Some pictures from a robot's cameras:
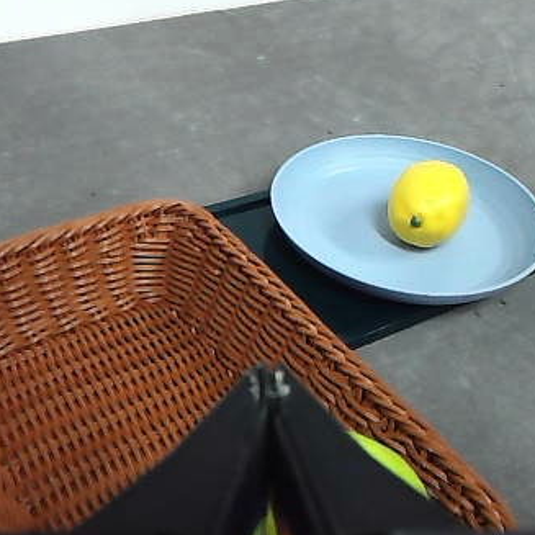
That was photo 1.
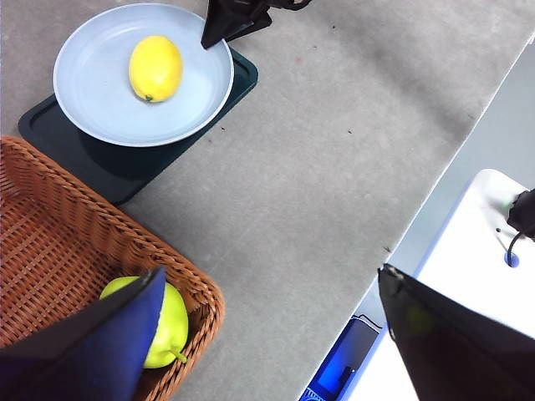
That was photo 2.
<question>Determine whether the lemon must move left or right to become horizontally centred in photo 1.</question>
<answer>left</answer>
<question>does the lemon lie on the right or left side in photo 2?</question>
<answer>left</answer>
